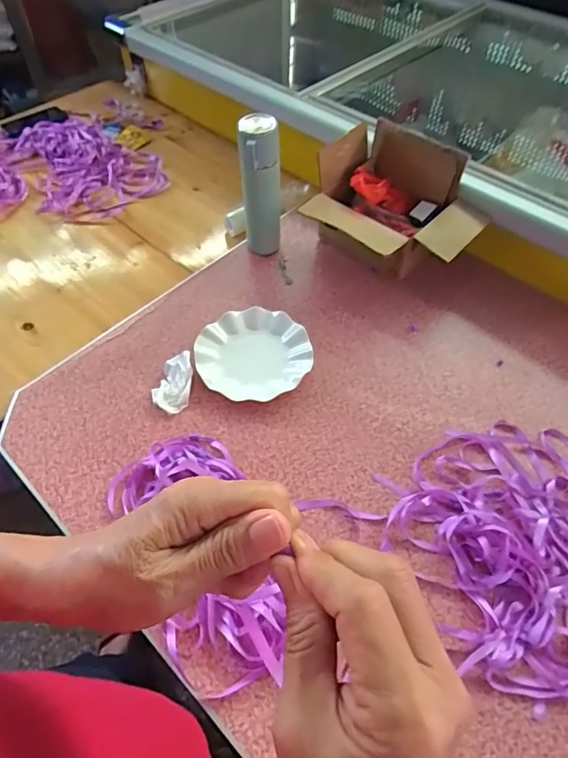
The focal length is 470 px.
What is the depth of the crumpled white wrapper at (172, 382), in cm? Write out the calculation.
Edge pixels: (185, 350), (176, 414)
Physical size ≈ 10.2 cm
Size in pixels = √((185 - 176)² + (414 - 350)²) = 65 px
Depth = focal length × physical size / size in pixels = 470 × 10.2 / 65 = 73.8 cm
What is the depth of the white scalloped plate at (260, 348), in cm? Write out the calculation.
Edge pixels: (193, 354), (313, 354)
Physical size ≈ 19.9 cm
Size in pixels = 313 - 193 = 120 px
Depth = focal length × physical size / size in pixels = 470 × 19.9 / 120 = 77.9 cm
